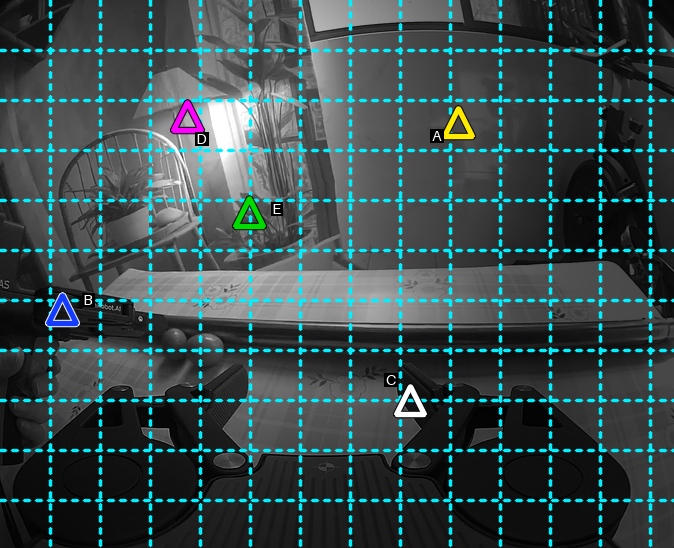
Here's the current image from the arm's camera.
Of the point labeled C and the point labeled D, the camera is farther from the point labeled D.
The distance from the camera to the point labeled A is 103.6 centimeters.
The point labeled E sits 99.3 centimeters from the camera.
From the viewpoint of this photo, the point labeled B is 16.8 centimeters away.
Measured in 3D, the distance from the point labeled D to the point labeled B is 81.1 centimeters.
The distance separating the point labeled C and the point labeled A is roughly 128.2 centimeters.
